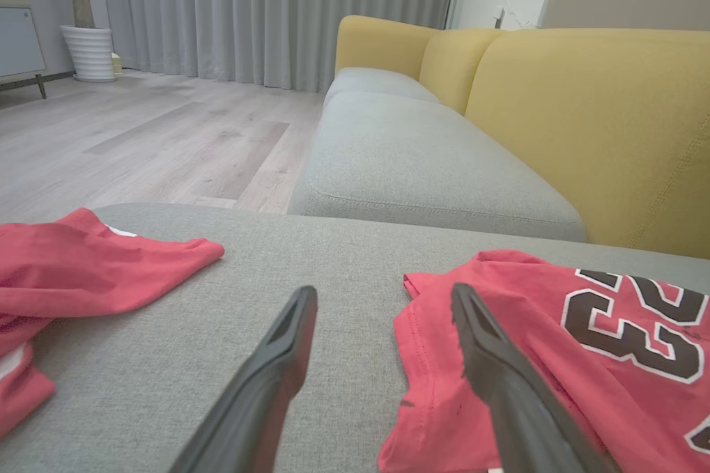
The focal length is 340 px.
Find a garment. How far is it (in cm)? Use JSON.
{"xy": [674, 375], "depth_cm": 18.8}
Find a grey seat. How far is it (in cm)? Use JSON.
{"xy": [141, 364], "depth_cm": 20.4}
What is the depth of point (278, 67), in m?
3.26
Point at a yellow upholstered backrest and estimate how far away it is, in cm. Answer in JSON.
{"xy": [665, 122], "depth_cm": 54.9}
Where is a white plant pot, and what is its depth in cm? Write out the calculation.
Position in the image: (89, 40)
Edges: (71, 55), (111, 50)
Apparent size = √((111 - 71)² + (55 - 50)²) = 40 px
Actual size ≈ 28.3 cm
Distance = focal length × actual size / apparent size = 340 × 28.3 / 40 = 240.6 cm
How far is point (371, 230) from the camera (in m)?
0.40
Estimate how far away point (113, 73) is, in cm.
262.5
